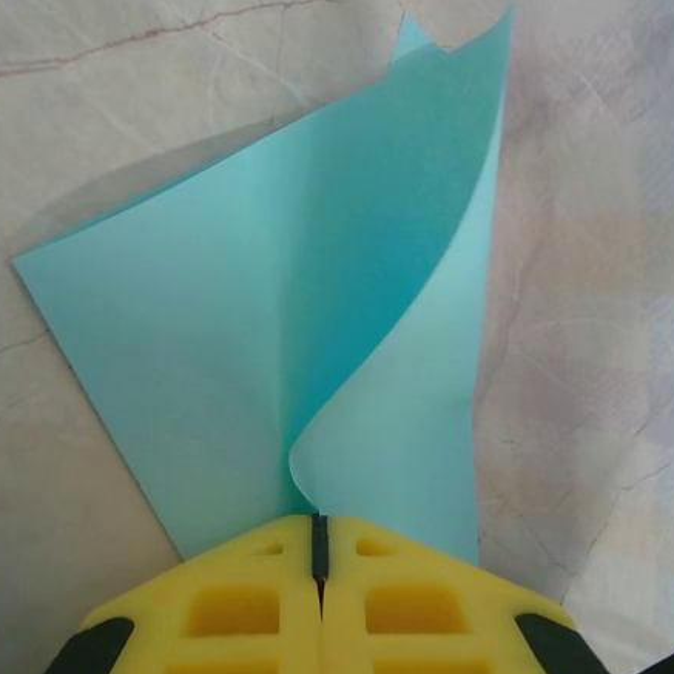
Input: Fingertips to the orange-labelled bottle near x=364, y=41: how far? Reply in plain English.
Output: This image doesn't seem to have an orange-labelled bottle in it.
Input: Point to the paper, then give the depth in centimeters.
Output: x=295, y=333, 9.0 cm
